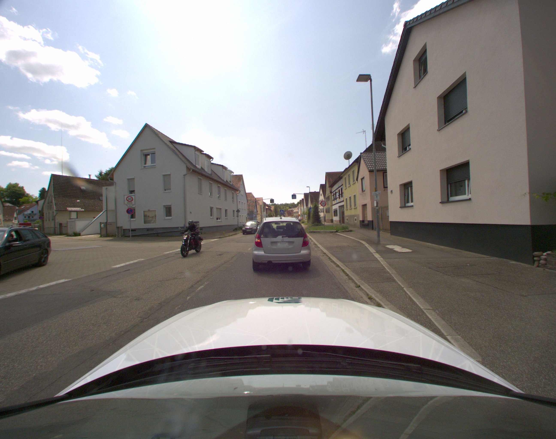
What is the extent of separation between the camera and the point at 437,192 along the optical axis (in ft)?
27.5

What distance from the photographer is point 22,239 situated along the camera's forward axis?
255 inches

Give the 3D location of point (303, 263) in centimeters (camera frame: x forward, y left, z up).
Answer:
(633, -65, -137)

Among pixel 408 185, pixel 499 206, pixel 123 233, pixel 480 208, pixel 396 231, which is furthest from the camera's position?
pixel 123 233

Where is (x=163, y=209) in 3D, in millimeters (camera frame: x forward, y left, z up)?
(20639, 11754, 835)

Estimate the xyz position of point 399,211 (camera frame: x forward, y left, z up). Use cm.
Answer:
(1175, -665, 40)

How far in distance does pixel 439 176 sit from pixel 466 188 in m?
1.17

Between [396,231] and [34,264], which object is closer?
[34,264]

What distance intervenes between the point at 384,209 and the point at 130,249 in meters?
16.8

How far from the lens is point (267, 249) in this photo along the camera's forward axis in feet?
19.5

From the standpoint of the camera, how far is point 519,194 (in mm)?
5140

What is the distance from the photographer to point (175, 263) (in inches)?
291

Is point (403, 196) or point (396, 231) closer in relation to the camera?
point (403, 196)

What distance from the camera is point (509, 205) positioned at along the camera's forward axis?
542 centimetres

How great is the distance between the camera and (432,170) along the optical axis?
858 centimetres

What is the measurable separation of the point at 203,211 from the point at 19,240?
54.6ft

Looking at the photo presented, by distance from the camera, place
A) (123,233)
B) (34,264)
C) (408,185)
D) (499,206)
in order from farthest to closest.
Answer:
(123,233), (408,185), (34,264), (499,206)

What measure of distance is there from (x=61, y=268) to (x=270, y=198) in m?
39.0

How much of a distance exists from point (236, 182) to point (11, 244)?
33766mm

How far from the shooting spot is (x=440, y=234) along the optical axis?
8.31 m

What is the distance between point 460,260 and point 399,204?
6.53 m

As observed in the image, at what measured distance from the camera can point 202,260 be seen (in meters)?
7.84
